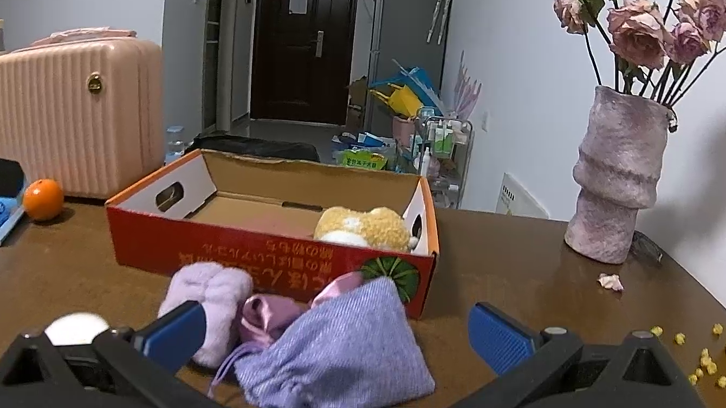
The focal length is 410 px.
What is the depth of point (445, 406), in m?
0.26
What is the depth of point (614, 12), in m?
0.29
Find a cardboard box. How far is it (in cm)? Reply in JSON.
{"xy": [208, 247], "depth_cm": 35.6}
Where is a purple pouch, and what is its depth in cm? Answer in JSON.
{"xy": [343, 350], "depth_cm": 24.4}
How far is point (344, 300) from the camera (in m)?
0.28
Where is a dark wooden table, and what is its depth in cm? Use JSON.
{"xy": [40, 269], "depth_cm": 35.4}
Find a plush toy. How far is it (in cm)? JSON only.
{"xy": [365, 226], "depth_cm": 41.1}
